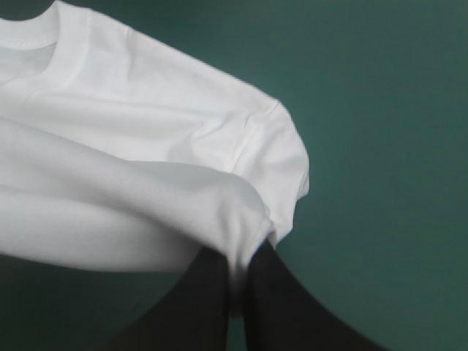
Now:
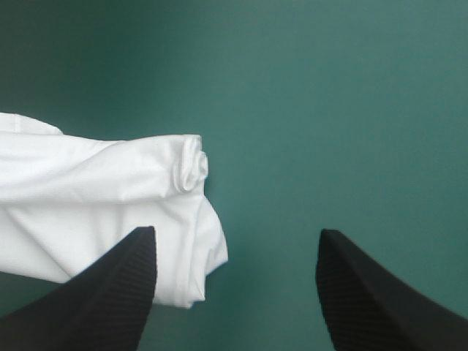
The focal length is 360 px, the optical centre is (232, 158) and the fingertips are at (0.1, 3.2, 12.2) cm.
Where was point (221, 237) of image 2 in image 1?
[307, 172]
